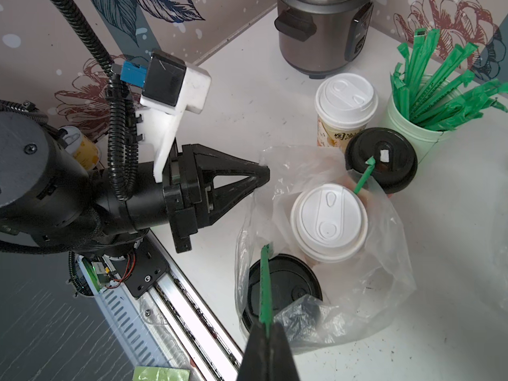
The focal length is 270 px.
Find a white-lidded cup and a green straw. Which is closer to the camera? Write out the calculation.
White-lidded cup: pixel (345, 98), depth ≈ 37.8 cm
Green straw: pixel (371, 161), depth ≈ 30.7 cm
Compare the depths: 30.7 < 37.8
Closer: green straw
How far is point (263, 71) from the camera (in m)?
0.67
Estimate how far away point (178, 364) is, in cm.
41.6
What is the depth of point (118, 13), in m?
0.56
